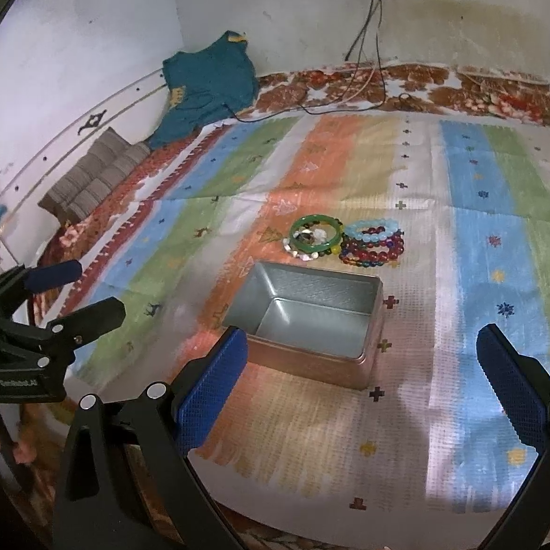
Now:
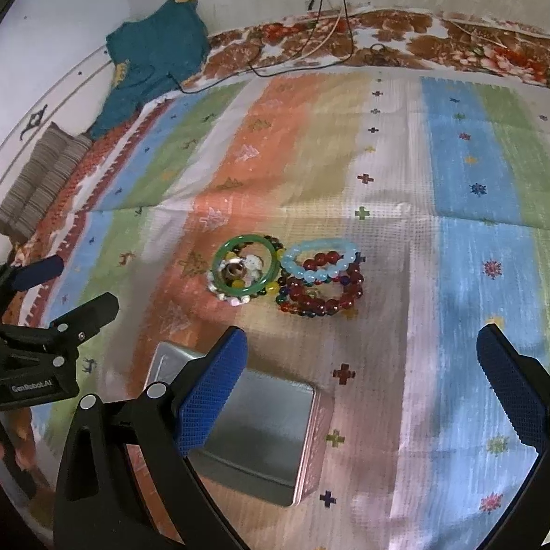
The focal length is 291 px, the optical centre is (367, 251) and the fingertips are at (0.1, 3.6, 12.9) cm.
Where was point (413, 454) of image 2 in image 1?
[444, 352]
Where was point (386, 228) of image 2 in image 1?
[418, 215]
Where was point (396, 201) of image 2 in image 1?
[424, 198]
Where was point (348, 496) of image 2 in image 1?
[394, 386]
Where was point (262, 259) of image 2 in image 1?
[327, 232]
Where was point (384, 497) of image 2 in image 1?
[423, 386]
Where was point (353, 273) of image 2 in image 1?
[396, 239]
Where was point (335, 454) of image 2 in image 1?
[384, 356]
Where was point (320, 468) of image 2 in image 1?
[371, 364]
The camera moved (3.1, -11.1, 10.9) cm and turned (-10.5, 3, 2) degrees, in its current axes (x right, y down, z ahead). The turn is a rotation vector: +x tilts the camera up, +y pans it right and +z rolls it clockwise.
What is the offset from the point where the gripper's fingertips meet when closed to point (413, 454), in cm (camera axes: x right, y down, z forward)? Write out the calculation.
Same point in image 1: (444, 352)
Lens distortion: too large to triangulate
Estimated depth ≈ 18.8 cm
Right of the camera ≈ 3.7 cm
Down from the camera ≈ 16.2 cm
Offset = (right, down, depth) − fingertips = (3.7, 16.2, 18.8) − (0.1, 3.6, 12.9) = (3.6, 12.6, 5.9) cm
Is that point where the fingertips would close? no
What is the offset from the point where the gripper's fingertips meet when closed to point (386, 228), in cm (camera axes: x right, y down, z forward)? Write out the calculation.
Same point in image 1: (418, 215)
Lens distortion: small
Corrected for the turn = (418, 215) rotated by (10.5, -3, -2) degrees = (402, 158)
Disparity in y = 158 − 228 = -70 px
Pixels from centre = 158 − 251 = -93 px
Depth = (focal length × move down − pixels from centre × move ahead) / disparity = (291 × (-11.1) − (-93) × 10.9) / (-70) = (-3230.1 − (-1013.7)) / (-70) = -2216.4 / (-70) = 31.7 cm
Right of the camera = (x − centre x) × depth / focal length = (386 − 367) × 31.7 / 291 = 2.1 cm
Down from the camera = (y − centre y) × depth / focal length = (228 − 251) × 31.7 / 291 = -2.5 cm
Offset = (right, down, depth) − fingertips = (2.1, -2.5, 31.7) − (0.1, 3.6, 12.9) = (2.0, -6.1, 18.8) cm
Is that point where the fingertips would close? no
